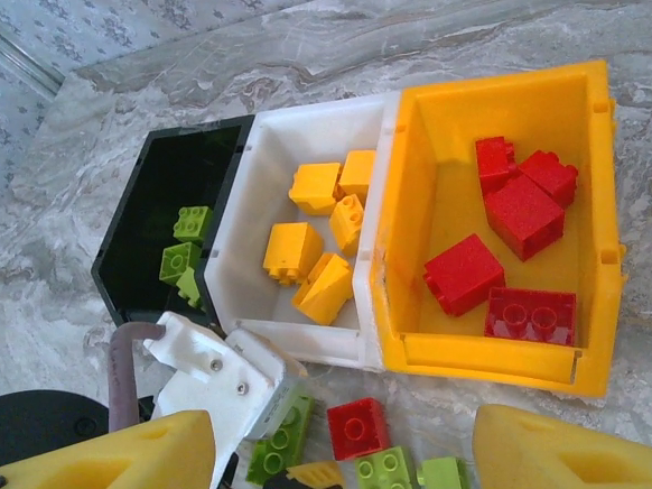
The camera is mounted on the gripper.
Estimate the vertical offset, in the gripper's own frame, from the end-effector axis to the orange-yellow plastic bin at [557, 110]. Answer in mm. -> Up: 42 mm.
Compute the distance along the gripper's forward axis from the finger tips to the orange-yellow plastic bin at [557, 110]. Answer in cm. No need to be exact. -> Approx. 22 cm.
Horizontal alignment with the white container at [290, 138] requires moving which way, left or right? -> Left.
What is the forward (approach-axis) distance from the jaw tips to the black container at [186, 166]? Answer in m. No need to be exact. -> Approx. 0.35 m.
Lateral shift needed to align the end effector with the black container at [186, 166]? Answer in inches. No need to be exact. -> Left: 6 in.
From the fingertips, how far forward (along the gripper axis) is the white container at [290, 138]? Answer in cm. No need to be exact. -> Approx. 29 cm.
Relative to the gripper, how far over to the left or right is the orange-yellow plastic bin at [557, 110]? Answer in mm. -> Right: 136 mm.
